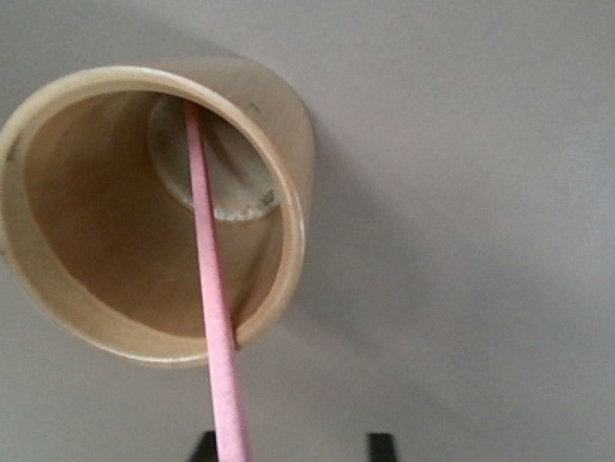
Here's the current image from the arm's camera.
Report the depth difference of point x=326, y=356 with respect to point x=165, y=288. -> ~4.0 inches
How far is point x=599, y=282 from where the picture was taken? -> ~11.2 inches
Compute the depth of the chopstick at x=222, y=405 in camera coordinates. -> ~5.6 inches
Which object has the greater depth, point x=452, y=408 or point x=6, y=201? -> point x=452, y=408
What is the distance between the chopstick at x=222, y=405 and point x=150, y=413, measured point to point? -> ~7.8 inches
